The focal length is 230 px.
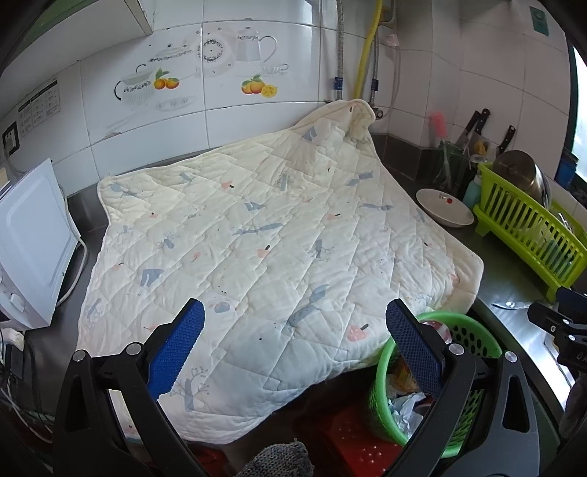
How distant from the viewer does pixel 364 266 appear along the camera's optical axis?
1.230ft

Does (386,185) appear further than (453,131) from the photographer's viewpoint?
No

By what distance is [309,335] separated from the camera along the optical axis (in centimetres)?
27.7

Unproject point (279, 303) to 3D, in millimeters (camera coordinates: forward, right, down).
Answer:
(317, -23, 95)

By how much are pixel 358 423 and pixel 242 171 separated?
2.278 ft

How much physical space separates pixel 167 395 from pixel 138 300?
0.561 feet

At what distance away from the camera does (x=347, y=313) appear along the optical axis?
0.303 m

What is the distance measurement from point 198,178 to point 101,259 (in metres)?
0.320

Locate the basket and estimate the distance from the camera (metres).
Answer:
[473,338], 0.304 metres

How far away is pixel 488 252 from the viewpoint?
1.356 feet

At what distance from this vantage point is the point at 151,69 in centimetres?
34.0

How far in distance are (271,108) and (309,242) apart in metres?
0.396

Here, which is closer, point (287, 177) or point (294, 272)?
point (294, 272)

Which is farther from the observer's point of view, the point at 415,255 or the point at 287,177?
the point at 287,177

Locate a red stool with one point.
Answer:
(356, 440)

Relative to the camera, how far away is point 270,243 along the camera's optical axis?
41.9 cm

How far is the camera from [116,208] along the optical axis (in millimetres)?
458

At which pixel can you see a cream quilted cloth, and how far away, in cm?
(264,235), 43.6 cm

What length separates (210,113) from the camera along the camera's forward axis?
48.5 cm

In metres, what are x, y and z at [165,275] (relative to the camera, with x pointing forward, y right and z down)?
(0.344, -0.226, 0.067)

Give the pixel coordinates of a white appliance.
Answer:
[29, 242]
